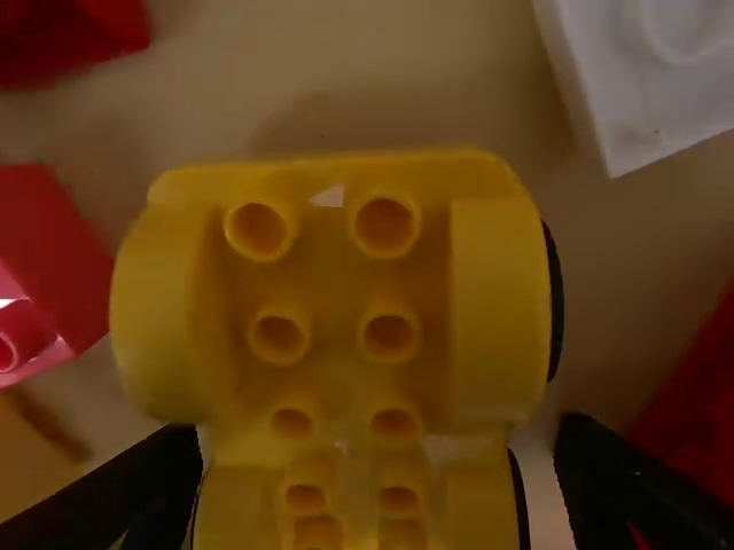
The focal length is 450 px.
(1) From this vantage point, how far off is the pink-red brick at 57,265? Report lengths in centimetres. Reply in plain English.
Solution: The estimated depth of the pink-red brick at 57,265 from the camera is 7.8 cm.
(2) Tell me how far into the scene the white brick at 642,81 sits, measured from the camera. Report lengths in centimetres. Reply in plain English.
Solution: Seen from the camera, the white brick at 642,81 lies at a depth of 6.0 cm.
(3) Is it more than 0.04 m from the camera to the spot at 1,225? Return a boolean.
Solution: true
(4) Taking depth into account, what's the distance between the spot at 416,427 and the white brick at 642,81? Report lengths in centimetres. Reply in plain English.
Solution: The actual distance between the spot at 416,427 and the white brick at 642,81 is close to 5.6 cm.
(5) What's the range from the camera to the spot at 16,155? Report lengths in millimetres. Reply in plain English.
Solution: Seen from the camera, the spot at 16,155 lies at a depth of 83 mm.
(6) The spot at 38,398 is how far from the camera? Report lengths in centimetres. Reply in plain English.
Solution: The estimated depth of the spot at 38,398 from the camera is 10.7 cm.
